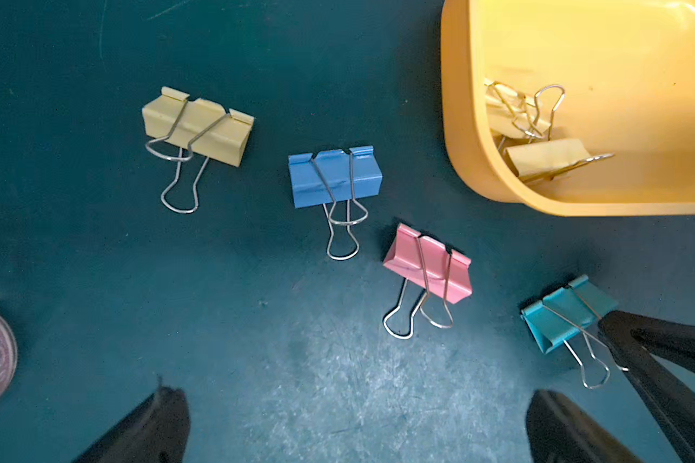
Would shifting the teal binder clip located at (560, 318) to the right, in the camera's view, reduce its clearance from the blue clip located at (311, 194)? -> No.
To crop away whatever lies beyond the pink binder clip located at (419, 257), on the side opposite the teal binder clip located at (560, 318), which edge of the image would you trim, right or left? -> Left.
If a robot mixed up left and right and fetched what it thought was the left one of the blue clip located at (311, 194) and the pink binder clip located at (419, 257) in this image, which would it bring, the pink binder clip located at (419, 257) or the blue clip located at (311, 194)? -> The pink binder clip.
